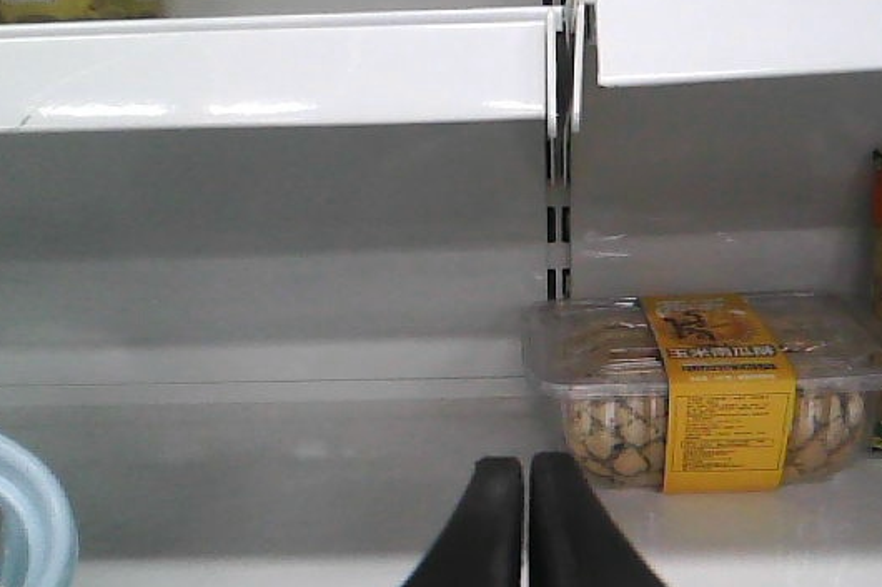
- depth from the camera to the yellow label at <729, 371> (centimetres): 48.7
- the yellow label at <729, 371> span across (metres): 0.073
